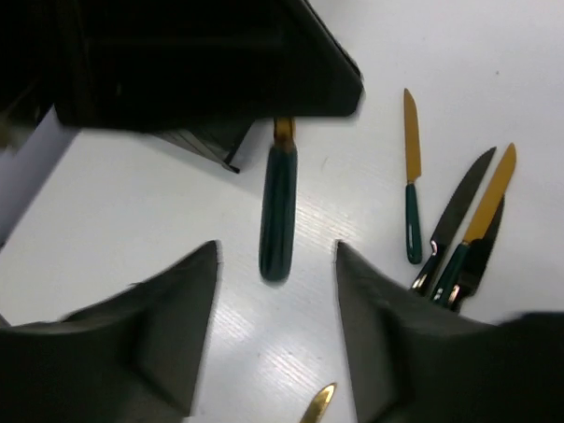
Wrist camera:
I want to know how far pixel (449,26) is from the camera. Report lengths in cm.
41.4 cm or so.
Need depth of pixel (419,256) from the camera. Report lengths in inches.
Around 13.9 in.
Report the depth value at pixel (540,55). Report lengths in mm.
374 mm, roughly.
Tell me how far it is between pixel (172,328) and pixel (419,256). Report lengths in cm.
It comes to 30.5 cm.
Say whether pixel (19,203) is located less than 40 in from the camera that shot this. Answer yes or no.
yes
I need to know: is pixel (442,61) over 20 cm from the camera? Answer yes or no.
yes
